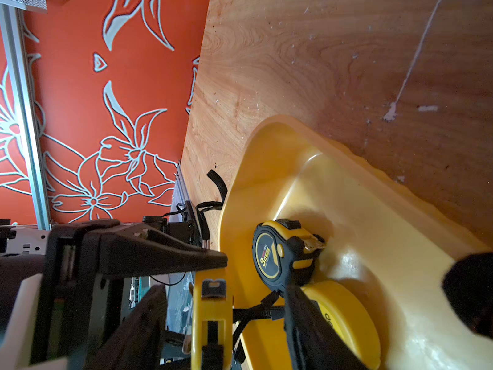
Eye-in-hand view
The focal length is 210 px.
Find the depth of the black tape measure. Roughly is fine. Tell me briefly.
I'd say 17 centimetres.
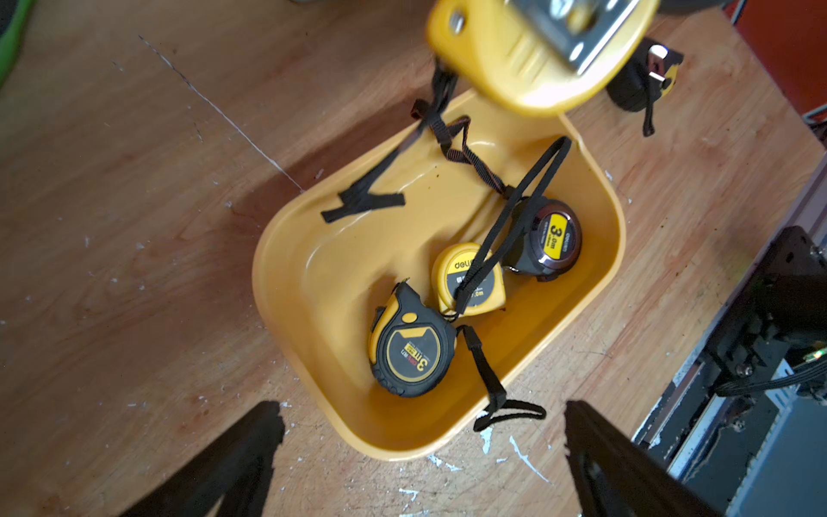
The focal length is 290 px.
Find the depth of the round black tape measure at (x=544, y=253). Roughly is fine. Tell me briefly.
I'd say 24 centimetres.
